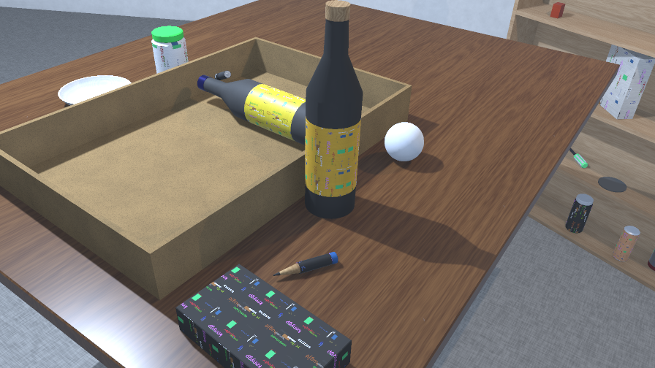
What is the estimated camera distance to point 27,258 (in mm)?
692

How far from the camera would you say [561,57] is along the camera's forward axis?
135.1cm

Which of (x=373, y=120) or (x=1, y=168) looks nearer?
(x=1, y=168)

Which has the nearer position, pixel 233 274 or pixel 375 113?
pixel 233 274

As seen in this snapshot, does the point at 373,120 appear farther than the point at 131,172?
Yes

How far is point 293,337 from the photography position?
1.810 ft

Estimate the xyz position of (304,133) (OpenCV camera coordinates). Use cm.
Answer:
(-3.9, -8.6, 89.5)

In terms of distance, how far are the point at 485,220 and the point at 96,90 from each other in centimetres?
81.5

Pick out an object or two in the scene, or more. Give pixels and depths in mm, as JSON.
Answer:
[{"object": "marker", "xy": [311, 264], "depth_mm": 679}, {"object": "ball", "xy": [404, 142], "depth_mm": 872}, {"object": "bottle", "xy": [261, 105], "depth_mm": 939}]

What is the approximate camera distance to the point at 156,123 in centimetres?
99.6

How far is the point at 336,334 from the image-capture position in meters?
0.557

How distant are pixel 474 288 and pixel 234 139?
501 mm

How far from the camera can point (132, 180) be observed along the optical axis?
33.01 inches

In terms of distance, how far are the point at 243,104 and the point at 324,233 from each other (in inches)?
13.13

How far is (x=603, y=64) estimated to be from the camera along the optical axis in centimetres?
131.8

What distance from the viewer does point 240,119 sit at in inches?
40.07

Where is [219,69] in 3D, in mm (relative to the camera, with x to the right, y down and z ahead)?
(-229, -244, 1124)

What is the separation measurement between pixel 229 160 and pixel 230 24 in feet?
2.370
